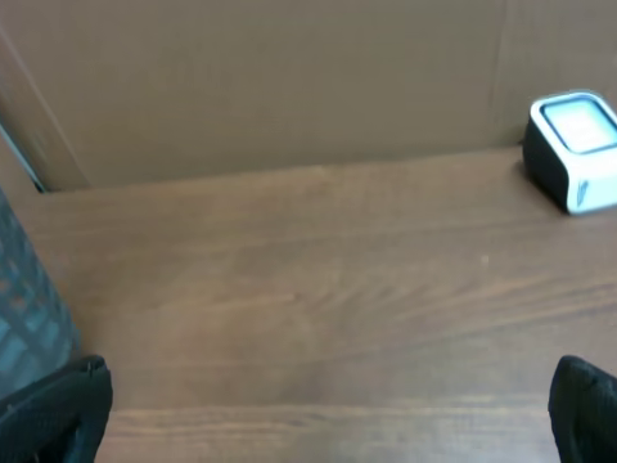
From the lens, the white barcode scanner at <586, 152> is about 43 centimetres away.
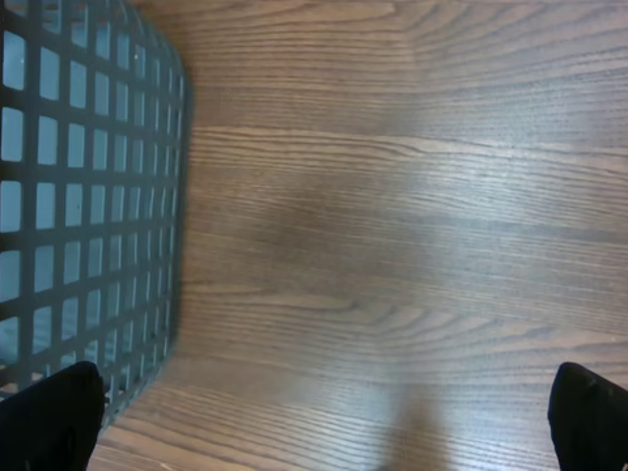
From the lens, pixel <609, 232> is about 37 centimetres away.
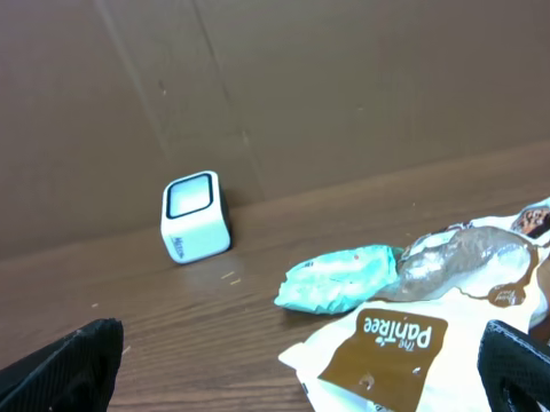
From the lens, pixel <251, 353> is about 35 centimetres away.
